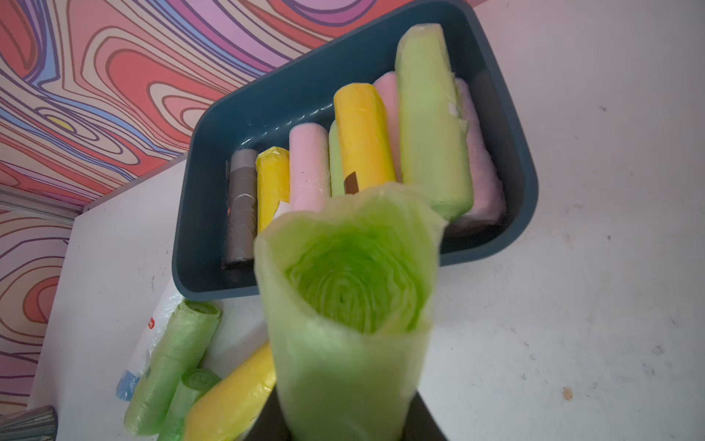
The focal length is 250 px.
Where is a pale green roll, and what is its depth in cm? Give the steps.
Location: (431, 124)
Edges: (422, 24), (440, 214)
Apparent size = √((440 − 422)² + (214 − 24)²) = 191 px
Actual size ≈ 15.1 cm
Distance = focal length × actual size ÷ apparent size = 250 × 15.1 ÷ 191 = 19.8 cm
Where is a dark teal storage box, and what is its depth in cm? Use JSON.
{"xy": [250, 118], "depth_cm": 35.9}
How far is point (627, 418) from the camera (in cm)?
16.7
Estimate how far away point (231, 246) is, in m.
0.30
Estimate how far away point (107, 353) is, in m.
0.40
